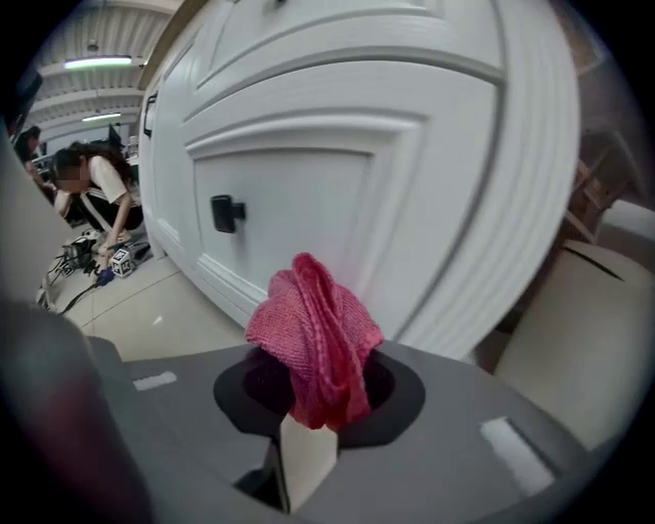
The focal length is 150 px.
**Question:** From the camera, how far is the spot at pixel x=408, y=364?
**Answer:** Approx. 62 millimetres.

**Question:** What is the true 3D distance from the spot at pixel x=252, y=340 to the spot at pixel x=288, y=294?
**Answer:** Approx. 31 millimetres.

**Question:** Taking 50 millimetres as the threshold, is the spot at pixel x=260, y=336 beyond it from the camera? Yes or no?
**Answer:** Yes.

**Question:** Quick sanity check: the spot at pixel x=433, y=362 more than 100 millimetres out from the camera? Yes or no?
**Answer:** No.

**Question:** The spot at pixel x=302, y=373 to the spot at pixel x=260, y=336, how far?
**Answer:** Approx. 28 millimetres.

